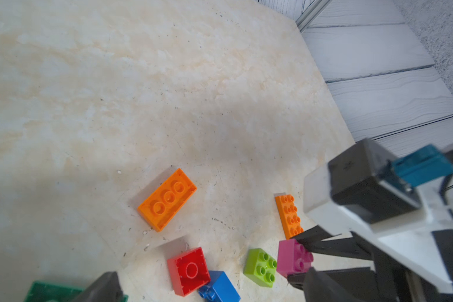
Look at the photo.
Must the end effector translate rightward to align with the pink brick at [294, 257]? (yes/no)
Yes.
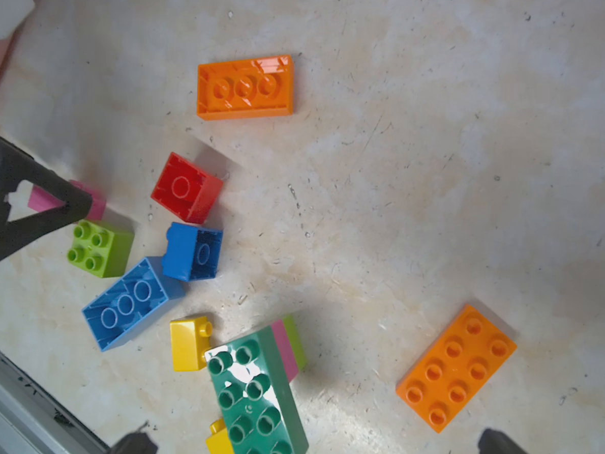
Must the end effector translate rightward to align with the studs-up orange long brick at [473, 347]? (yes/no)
Yes.
